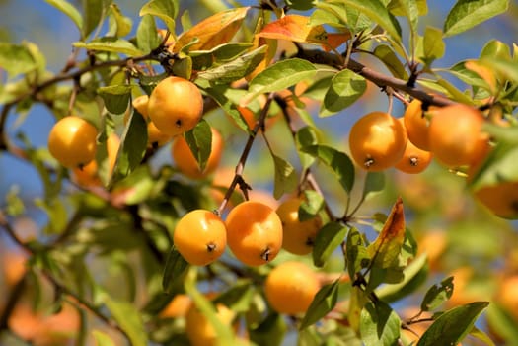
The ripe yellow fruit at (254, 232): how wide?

22 millimeters.

